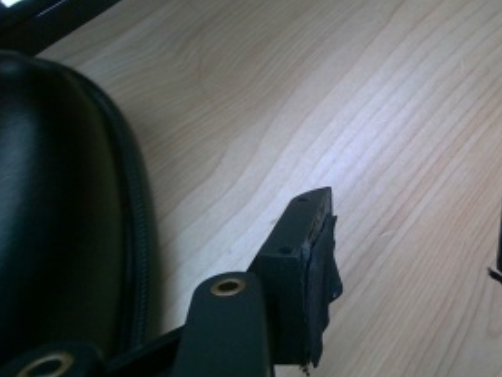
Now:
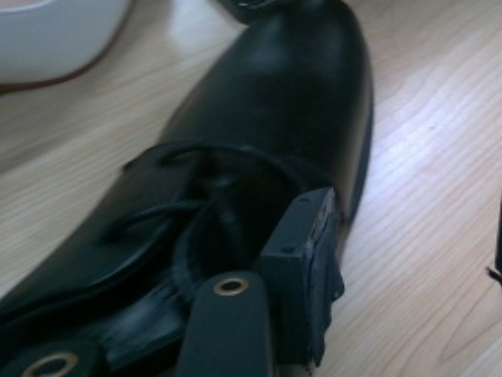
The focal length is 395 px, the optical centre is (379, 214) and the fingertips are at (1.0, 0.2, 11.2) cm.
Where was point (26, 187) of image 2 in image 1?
out of view
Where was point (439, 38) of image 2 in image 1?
[277, 73]
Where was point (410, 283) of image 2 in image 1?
out of view
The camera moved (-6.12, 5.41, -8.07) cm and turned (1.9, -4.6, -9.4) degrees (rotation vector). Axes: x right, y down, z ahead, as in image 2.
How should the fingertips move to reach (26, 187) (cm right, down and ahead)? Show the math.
Same point in image 1: out of view, so can't triangulate
Estimated depth ≈ 18.7 cm
Right of the camera ≈ -16.9 cm
Down from the camera ≈ -1.3 cm
From the fingertips = (right, down, depth) - fingertips = (-16.9, -1.3, 18.7) - (1.0, 0.2, 11.2) = (-17.9, -1.5, 7.5) cm
Would closing now pinch that exact spot? no
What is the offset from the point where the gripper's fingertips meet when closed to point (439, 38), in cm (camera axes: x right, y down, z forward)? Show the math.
Same point in image 1: (277, 73)
Lens distortion: small
Corrected for the turn = (277, 73) rotated by (-1.9, 4.6, 9.4) degrees = (334, 78)
Shift in x = 334 - 439 = -105 px
Pixels from centre = 334 - 379 = -45 px
Depth = (focal length · move right - pixels from centre · move ahead) / shift = (395 · (-6.12) - (-45) · (-8.07)) / (-105) = (-2417.4 - 363.15) / (-105) = -2780.55 / (-105) = 26.5 cm
Right of the camera = (x - centre x) · depth / focal length = (439 - 379) · 26.5 / 395 = 4.0 cm
Down from the camera = (y - centre y) · depth / focal length = (38 - 214) · 26.5 / 395 = -11.8 cm
From the fingertips = (right, down, depth) - fingertips = (4.0, -11.8, 26.5) - (1.0, 0.2, 11.2) = (3.0, -12.0, 15.3) cm
Would closing now pinch that exact spot? no
